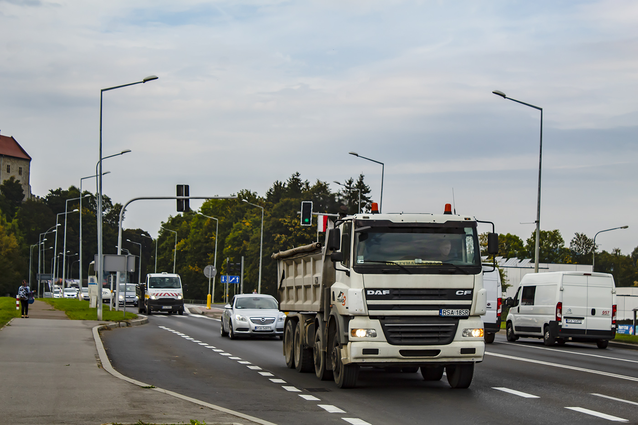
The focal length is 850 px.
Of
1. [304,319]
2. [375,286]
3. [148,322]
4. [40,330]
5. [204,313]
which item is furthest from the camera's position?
[204,313]

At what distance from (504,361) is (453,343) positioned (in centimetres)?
680

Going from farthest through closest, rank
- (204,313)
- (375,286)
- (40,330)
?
(204,313), (40,330), (375,286)

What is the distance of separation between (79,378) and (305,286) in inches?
173

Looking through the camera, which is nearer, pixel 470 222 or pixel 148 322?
pixel 470 222

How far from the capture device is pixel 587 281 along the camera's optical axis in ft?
83.0

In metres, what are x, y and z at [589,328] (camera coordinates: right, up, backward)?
(7.99, -3.44, -25.03)

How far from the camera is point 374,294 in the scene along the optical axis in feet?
39.5

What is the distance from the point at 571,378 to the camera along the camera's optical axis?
14805 mm

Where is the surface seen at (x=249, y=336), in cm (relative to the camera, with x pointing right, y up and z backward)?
(-226, -405, -2752)

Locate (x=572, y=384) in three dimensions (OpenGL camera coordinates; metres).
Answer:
(4.13, -2.80, -13.77)

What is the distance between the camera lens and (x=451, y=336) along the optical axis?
1217 centimetres

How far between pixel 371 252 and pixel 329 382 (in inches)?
109

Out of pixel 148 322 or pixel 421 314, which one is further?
pixel 148 322

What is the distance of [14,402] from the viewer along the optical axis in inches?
396

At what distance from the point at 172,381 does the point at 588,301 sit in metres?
15.4

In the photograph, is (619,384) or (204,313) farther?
(204,313)

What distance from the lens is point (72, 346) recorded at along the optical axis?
19.5 meters

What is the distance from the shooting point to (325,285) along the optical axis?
1376cm

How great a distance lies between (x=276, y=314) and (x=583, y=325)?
925 centimetres

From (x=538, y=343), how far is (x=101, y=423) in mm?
21687

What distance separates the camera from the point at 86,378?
1285 centimetres

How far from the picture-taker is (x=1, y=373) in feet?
43.5
